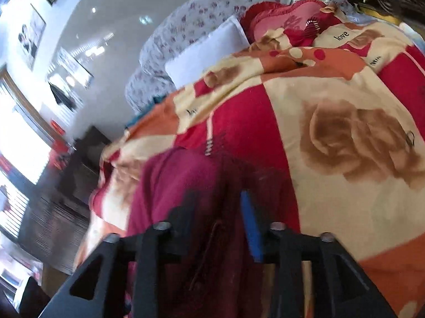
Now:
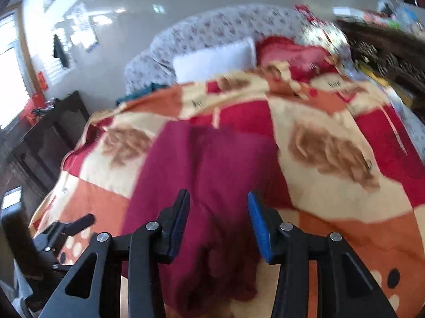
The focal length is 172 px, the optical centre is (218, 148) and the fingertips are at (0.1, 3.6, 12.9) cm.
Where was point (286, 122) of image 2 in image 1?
[292, 108]
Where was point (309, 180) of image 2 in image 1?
[334, 199]
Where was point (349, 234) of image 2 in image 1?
[388, 271]
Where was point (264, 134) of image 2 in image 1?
[267, 133]
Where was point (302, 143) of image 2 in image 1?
[319, 133]
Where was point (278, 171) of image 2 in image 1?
[290, 190]
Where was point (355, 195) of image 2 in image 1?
[399, 204]
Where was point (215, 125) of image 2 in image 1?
[209, 136]
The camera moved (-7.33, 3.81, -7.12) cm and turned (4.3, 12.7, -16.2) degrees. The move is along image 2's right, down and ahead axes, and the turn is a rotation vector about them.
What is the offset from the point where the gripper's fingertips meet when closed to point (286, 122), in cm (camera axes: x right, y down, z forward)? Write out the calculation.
Match in image 1: (292, 108)
Lens distortion: small
With the camera's turn undone = (292, 108) rotated by (-4.3, -12.7, 16.2) degrees = (256, 139)
Disparity in x = 256 - 286 = -30 px
Pixels from centre = 256 - 218 = 38 px
Depth = (focal length * move right - pixels from centre * move ahead) / disparity = (172 * (-7.33) - 38 * (-7.12)) / (-30) = (-1260.76 - (-270.56)) / (-30) = -990.2 / (-30) = 33.0 cm
Right of the camera ~ 14.0 cm
Down from the camera ~ -5.5 cm
From the fingertips = (right, down, depth) - fingertips = (14.0, -5.5, 33.0) - (0.1, 3.6, 12.9) = (13.9, -9.1, 20.1) cm
Between the fingers? no
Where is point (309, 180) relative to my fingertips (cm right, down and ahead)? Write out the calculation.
Match in image 1: (334, 199)
Lens distortion: too large to triangulate
Estimated depth ~ 22.6 cm
Right of the camera ~ 13.5 cm
Down from the camera ~ 4.7 cm
From the fingertips = (right, down, depth) - fingertips = (13.5, 4.7, 22.6) - (0.1, 3.6, 12.9) = (13.4, 1.1, 9.7) cm
Between the fingers? no
